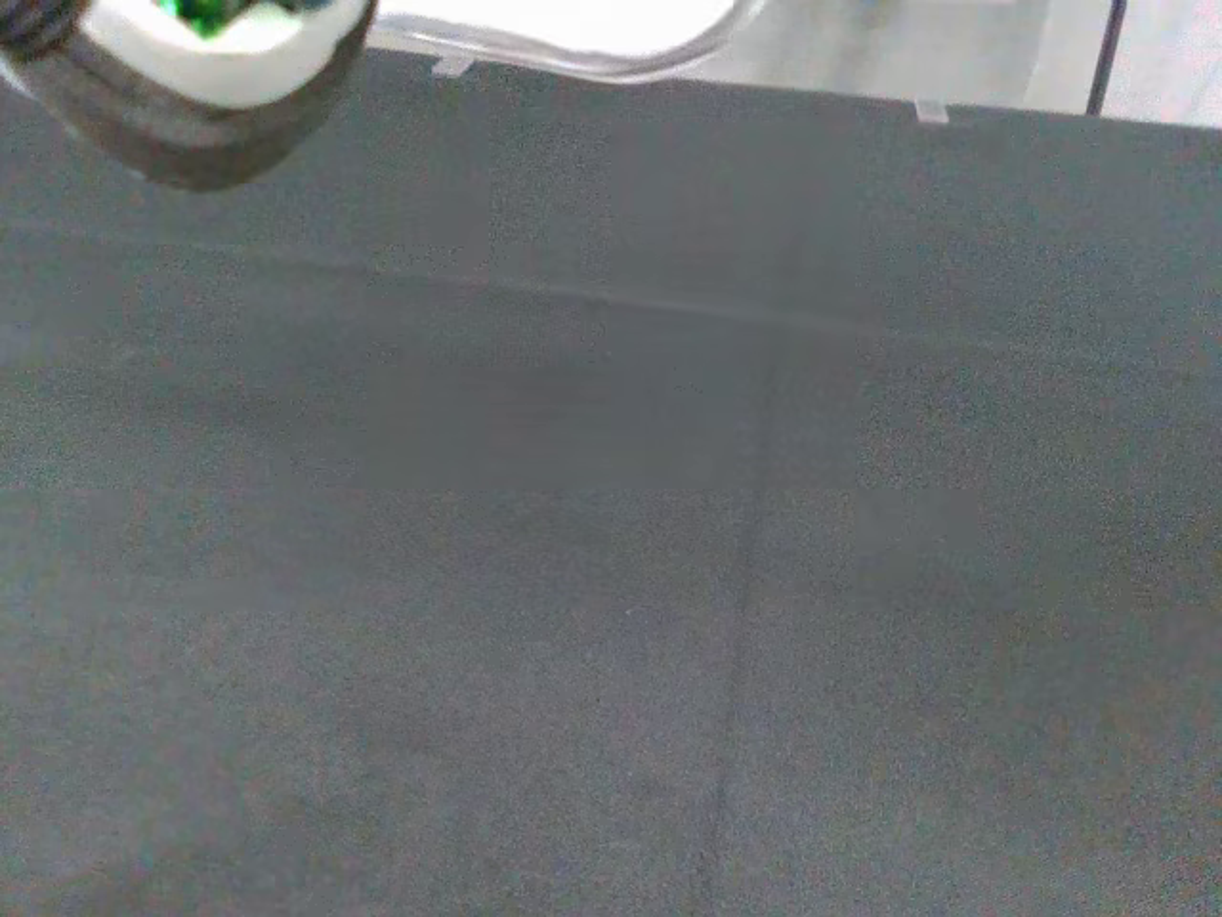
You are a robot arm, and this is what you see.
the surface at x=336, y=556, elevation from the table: 0.0 cm.
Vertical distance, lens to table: 21.2 cm.
